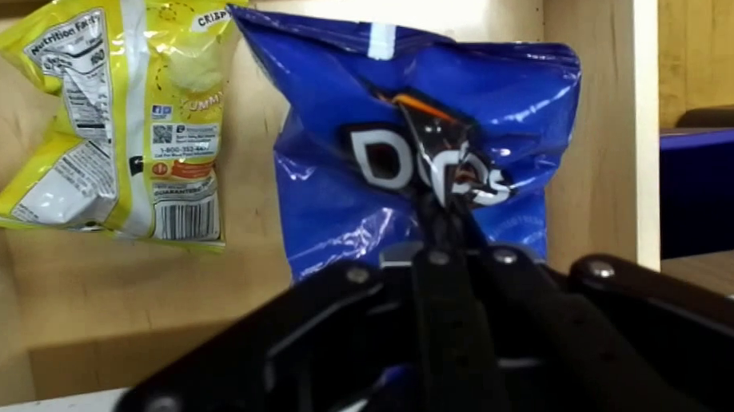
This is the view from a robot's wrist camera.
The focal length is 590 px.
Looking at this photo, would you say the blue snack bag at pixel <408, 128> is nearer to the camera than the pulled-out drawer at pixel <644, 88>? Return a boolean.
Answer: True
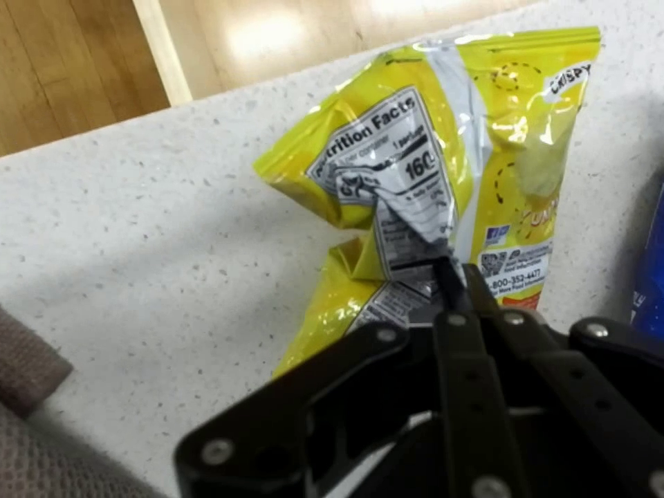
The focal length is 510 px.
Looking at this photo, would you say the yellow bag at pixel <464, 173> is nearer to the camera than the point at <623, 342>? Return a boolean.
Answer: False
